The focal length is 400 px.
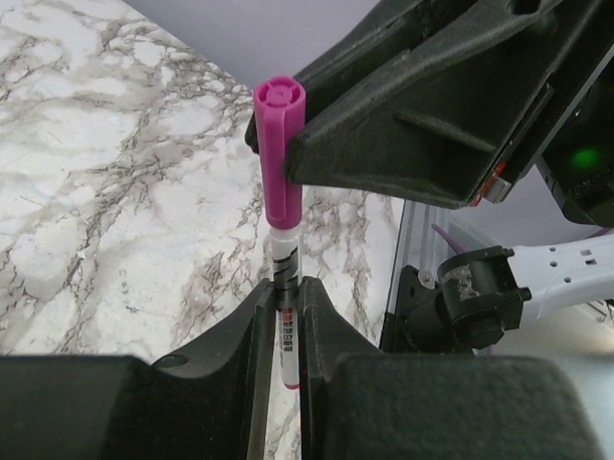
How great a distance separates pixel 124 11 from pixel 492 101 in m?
0.600

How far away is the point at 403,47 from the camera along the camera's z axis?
4.81 inches

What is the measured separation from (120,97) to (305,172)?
45.0cm

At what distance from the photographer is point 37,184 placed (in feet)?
1.165

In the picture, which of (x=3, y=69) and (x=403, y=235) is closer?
(x=3, y=69)

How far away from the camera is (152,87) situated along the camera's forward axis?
0.502 metres

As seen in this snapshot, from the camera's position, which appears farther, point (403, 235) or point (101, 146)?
point (403, 235)

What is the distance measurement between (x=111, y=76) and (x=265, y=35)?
9.19 inches

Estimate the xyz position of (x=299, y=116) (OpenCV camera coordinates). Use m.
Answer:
(-0.002, -0.027, 0.093)

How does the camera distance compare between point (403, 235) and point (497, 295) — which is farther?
point (403, 235)

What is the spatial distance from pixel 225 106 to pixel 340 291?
0.990ft

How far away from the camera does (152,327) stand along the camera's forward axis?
33.5 centimetres

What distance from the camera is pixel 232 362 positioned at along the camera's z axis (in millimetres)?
73

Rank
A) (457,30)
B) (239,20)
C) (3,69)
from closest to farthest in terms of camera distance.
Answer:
1. (457,30)
2. (3,69)
3. (239,20)

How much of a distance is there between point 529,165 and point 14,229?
37.1cm

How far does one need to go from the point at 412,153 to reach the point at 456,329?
31.1 cm

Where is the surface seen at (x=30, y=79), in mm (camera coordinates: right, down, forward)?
(-292, -159, 416)

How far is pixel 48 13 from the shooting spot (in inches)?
19.08

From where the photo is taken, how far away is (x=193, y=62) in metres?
0.573

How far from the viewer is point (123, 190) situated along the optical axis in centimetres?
39.7

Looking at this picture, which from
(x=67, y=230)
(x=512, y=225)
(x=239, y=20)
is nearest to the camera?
(x=67, y=230)

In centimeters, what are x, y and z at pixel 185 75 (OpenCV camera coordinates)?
(-16.8, -21.3, 54.7)

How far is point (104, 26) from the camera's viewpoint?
1.709 ft
